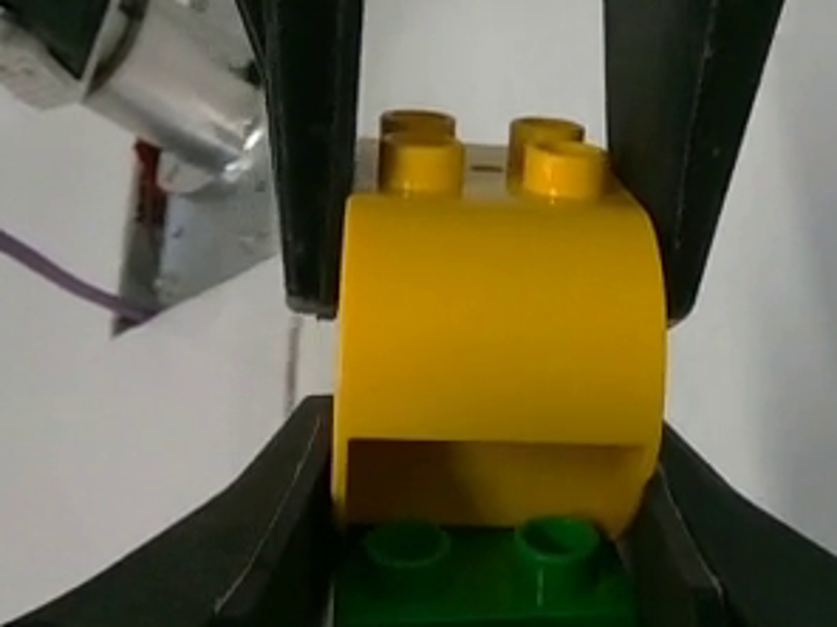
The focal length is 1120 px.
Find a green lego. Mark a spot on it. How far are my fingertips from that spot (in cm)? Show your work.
Where the fingertips would meet: pixel (480, 435), depth ~ 14.9 cm
Green lego: pixel (445, 611), depth ~ 10.9 cm
Forward = object depth - fingertip depth = 10.9 - 14.9 = -4.0 cm
Right of the fingertips ~ -0.3 cm
Down from the fingertips ~ 1.2 cm
Total distance = sqrt(forward**2 + right**2 + down**2) = sqrt((-4.0)**2 + (-0.3)**2 + 1.2**2) = 4.2 cm
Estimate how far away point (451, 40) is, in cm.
48.0
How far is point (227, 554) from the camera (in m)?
0.094
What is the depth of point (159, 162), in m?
0.586
